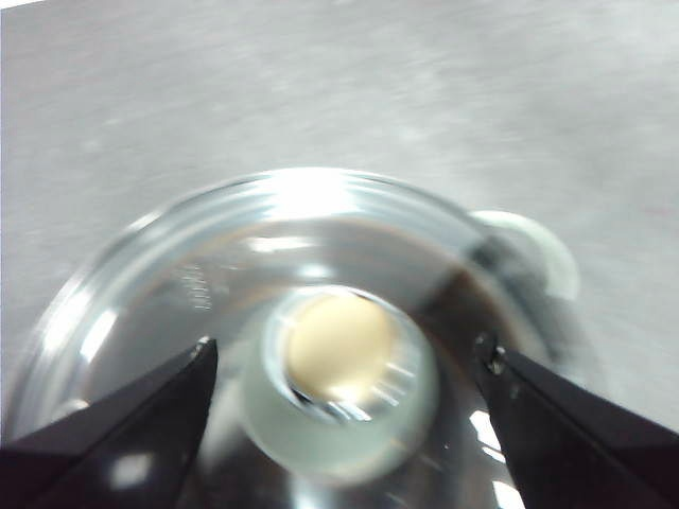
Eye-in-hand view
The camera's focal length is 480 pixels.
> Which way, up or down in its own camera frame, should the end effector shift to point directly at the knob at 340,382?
down
